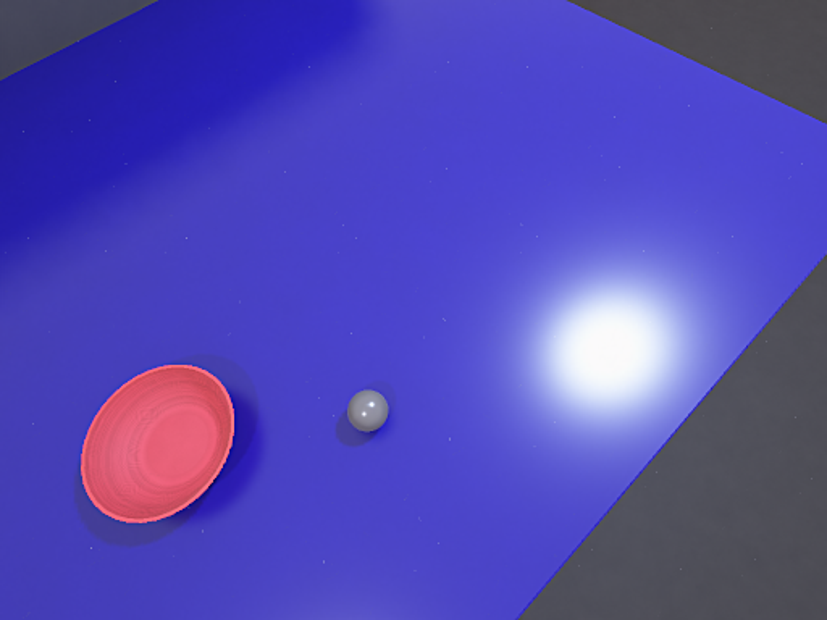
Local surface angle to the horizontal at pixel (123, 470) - 40°
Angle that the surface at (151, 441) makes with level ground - 2°
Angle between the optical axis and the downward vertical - 27°
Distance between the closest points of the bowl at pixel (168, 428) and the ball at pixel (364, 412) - 105 millimetres
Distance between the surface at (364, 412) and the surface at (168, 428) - 211 millimetres
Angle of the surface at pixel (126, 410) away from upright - 38°
